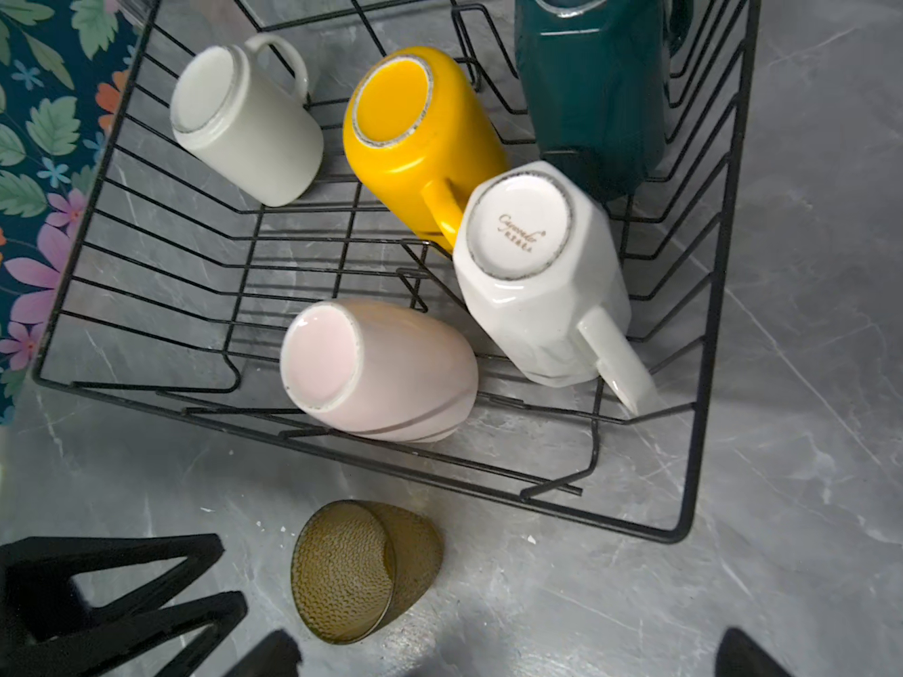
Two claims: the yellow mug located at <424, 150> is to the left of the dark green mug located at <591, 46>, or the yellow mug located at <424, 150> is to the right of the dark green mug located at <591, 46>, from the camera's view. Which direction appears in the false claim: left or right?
right

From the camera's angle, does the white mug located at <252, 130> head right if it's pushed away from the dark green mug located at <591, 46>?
no

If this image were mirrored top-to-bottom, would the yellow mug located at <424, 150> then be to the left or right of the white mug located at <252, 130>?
right

